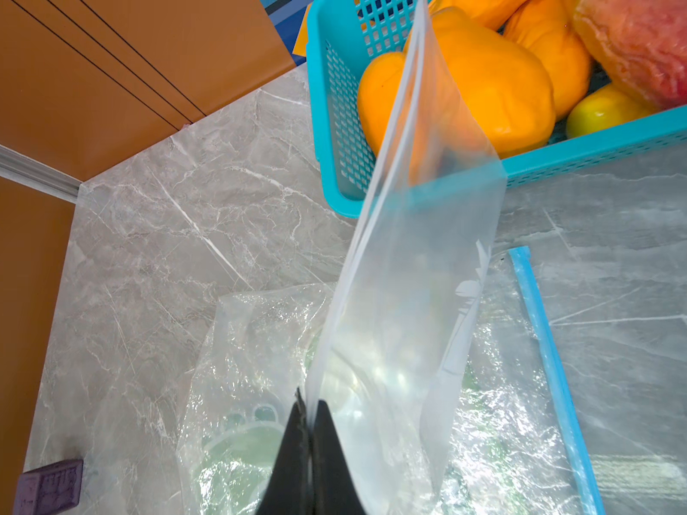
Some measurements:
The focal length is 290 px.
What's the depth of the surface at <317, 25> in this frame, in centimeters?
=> Somewhere near 30.3 centimeters.
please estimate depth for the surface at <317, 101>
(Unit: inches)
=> I'd say 10.9 inches.
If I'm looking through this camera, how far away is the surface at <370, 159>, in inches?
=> Roughly 13.1 inches.
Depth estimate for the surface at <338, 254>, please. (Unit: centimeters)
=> That's 34.7 centimeters.
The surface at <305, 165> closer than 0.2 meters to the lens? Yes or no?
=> No
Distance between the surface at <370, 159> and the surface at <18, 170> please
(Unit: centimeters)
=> Around 74.7 centimeters.
